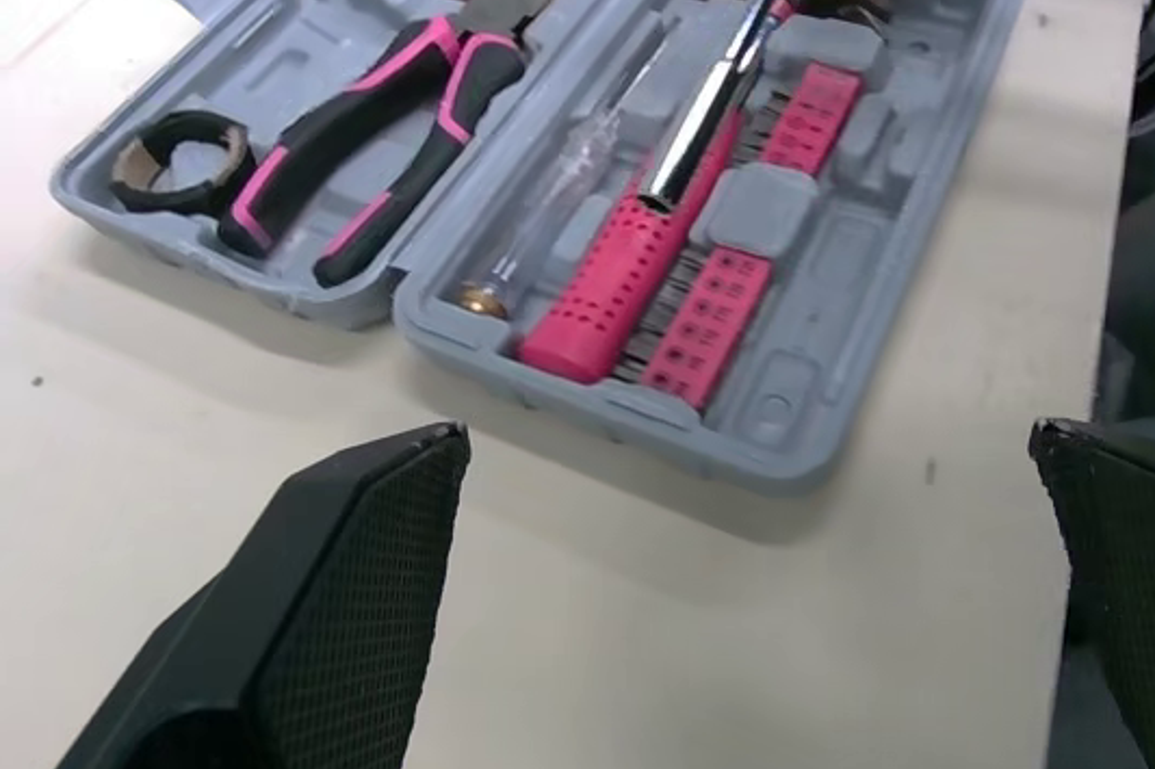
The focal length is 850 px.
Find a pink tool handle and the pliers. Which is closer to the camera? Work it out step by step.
Pink tool handle: pixel (581, 334), depth ≈ 20.4 cm
Pliers: pixel (475, 50), depth ≈ 26.6 cm
Compare the depths: 20.4 < 26.6
Closer to the camera: pink tool handle
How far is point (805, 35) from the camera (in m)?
0.27
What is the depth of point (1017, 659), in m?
0.18
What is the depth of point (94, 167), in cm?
25.2
